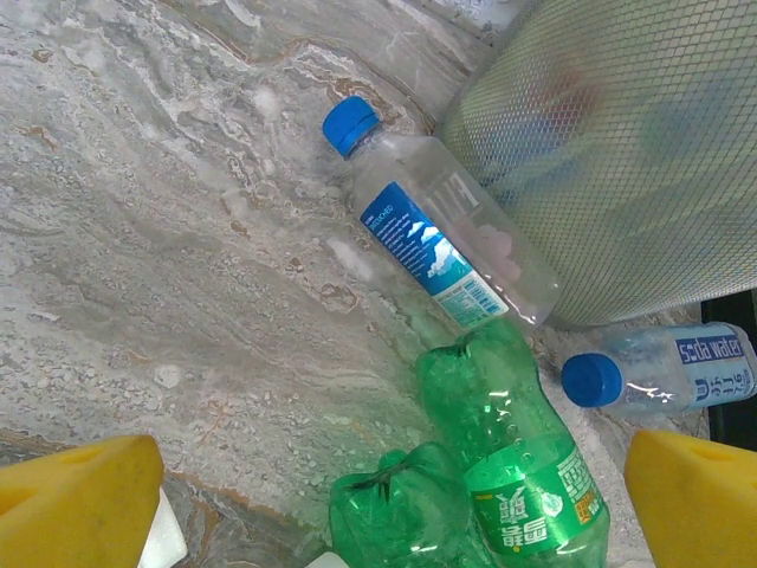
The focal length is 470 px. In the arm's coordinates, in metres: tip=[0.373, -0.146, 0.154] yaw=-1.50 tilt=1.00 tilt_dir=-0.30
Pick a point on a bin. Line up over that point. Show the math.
Bin: pixel (615, 155)
Spot straight below the gripper: (239, 486)
Offset right in the image ≈ 0.123 m
Offset up in the image ≈ 0.137 m
Image right, in the arm's axes = (cos(yaw), sin(yaw)) = (cos(-1.50), sin(-1.50)) = (0.071, -0.997)
Image up, in the arm's axes = (-sin(yaw), cos(yaw)) = (0.997, 0.071)
Move = offset right × image right + offset up × image up = 0.123 × (0.071, -0.997) + 0.137 × (0.997, 0.071) = (0.145, -0.113) m
Target = tip + move = (0.373, -0.146) + (0.145, -0.113) = (0.518, -0.259) m
Length of the move = √(0.145² + (-0.113)²) = 0.184 m
Lined up to begin with (within 0.02 m)? 0.184 ≥ 0.02, so no
